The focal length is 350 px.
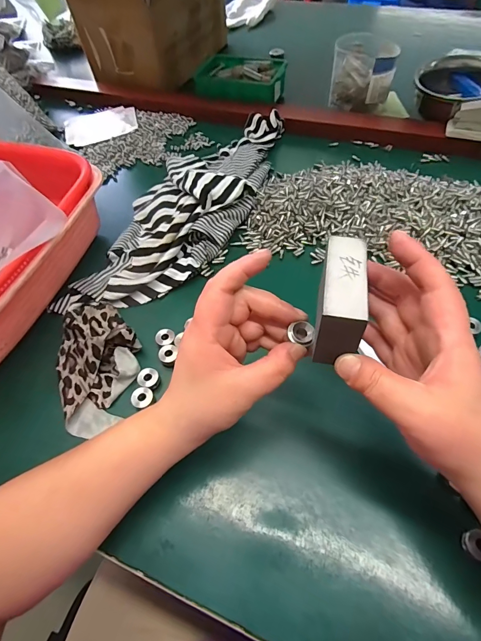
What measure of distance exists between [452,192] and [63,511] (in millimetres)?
523

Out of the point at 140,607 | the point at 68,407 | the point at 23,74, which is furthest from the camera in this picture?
the point at 23,74

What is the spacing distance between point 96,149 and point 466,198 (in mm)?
546

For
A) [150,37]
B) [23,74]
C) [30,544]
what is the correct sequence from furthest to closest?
1. [23,74]
2. [150,37]
3. [30,544]

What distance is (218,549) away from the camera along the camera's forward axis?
0.867 ft

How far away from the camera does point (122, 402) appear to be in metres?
0.34

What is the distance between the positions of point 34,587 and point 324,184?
1.618 feet

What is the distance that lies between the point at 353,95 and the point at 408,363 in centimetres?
51.7

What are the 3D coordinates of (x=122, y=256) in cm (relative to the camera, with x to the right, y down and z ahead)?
(-14.3, -7.8, 42.7)

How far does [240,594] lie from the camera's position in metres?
0.25

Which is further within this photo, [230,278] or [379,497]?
[379,497]

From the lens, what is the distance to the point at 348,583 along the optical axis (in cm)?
25.0

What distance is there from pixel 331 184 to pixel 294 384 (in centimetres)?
27.3

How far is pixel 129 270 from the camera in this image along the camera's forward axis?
41.8cm

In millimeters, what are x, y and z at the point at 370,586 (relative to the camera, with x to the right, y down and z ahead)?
(90, 184, 248)

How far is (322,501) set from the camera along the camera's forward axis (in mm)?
277

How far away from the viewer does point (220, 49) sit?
769mm

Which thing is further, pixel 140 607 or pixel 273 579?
pixel 140 607

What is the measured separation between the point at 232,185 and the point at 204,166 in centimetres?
9.7

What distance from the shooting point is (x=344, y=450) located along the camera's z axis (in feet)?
1.16

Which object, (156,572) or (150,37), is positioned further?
(150,37)

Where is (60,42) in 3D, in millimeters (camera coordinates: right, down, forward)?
(-417, -647, 814)

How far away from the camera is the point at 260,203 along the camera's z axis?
463 millimetres
